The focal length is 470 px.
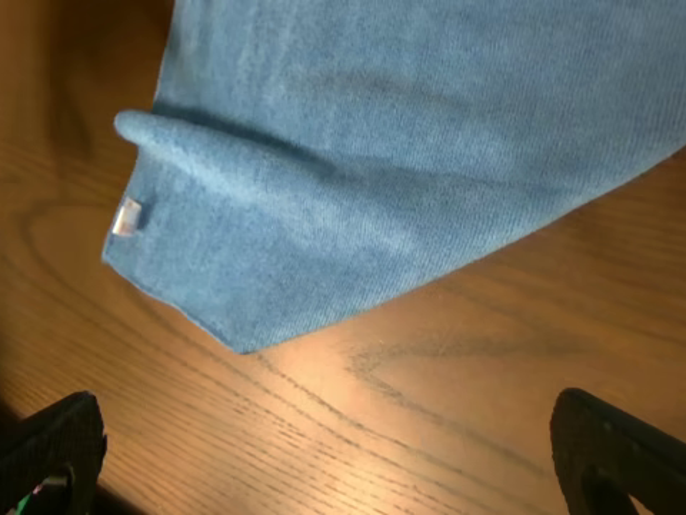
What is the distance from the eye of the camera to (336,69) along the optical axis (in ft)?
0.857

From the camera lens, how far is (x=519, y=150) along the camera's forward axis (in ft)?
0.731

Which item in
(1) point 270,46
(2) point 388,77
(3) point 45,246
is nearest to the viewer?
(2) point 388,77

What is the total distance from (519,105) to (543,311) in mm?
99

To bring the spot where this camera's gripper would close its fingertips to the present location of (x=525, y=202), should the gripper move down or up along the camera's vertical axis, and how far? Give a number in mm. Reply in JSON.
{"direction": "up", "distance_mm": 59}

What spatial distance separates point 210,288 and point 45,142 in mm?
196

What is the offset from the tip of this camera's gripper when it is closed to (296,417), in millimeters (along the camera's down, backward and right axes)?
(59, -176, -22)

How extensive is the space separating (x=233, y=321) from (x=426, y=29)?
19.3cm

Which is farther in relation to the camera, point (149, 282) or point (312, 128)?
point (149, 282)

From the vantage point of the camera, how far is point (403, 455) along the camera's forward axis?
248mm

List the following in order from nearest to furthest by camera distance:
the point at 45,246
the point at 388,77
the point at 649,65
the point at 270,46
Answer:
the point at 649,65 < the point at 388,77 < the point at 270,46 < the point at 45,246

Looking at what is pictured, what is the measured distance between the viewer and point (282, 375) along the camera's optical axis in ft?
0.900

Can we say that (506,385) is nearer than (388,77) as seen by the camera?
Yes

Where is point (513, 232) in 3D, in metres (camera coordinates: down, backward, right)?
(-0.011, -0.214, 0.077)

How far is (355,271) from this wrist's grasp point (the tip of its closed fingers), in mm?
150

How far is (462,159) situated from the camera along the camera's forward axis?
0.232 metres

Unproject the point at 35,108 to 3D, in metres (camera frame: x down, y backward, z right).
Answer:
(-0.119, -0.354, -0.246)

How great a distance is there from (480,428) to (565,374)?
4.8 cm

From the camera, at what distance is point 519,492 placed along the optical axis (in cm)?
22.7

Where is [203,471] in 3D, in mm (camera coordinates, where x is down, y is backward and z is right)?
(138, -294, -90)

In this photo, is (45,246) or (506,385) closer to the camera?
(506,385)

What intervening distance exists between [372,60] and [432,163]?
0.225 feet

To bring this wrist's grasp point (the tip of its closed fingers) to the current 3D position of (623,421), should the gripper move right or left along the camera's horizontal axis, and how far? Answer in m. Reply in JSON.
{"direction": "right", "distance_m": 0.051}

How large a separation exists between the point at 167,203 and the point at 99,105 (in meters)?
0.100

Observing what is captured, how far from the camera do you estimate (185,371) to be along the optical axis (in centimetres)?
30.0

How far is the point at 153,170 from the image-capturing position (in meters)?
0.310

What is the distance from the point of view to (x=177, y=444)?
0.990 ft
